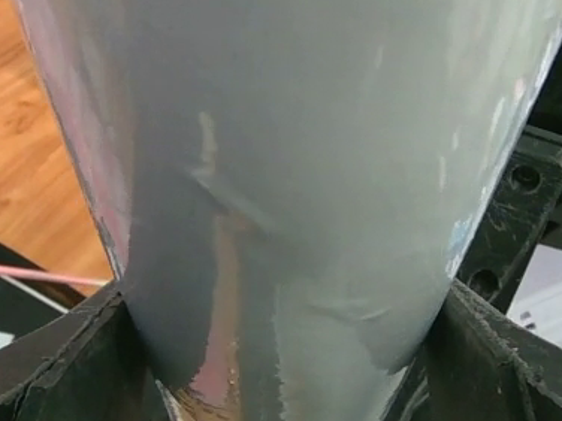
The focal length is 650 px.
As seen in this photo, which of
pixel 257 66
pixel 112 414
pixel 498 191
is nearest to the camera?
pixel 257 66

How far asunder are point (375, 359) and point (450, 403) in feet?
0.063

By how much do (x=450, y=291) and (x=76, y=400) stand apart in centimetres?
7.1

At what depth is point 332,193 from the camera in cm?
7.4

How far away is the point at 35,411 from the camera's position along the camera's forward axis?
7.7 cm

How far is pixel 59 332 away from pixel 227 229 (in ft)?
0.136

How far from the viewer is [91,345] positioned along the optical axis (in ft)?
0.326

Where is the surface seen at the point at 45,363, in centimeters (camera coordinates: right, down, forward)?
(-3.2, 2.1, 9.0)

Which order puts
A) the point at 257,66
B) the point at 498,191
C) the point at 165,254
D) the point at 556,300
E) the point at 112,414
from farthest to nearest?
the point at 556,300 > the point at 498,191 > the point at 112,414 > the point at 165,254 > the point at 257,66

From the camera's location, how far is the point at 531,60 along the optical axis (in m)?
0.070

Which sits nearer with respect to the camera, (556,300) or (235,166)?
(235,166)

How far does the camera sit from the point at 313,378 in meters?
0.108

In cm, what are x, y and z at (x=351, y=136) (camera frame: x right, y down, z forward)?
(0.7, -0.8, 6.7)

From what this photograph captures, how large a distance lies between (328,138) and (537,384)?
1.76 inches

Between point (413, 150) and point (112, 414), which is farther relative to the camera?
point (112, 414)

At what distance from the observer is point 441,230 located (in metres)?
0.088

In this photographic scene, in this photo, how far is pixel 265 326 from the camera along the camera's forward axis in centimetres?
9.5

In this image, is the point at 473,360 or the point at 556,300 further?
the point at 556,300

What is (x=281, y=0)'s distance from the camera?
55mm

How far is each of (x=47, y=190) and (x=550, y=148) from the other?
54.9 cm

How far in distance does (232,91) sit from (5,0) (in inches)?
32.92

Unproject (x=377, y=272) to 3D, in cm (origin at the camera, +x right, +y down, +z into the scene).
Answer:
(1.3, 0.9, 8.9)

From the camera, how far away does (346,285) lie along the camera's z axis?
0.089m
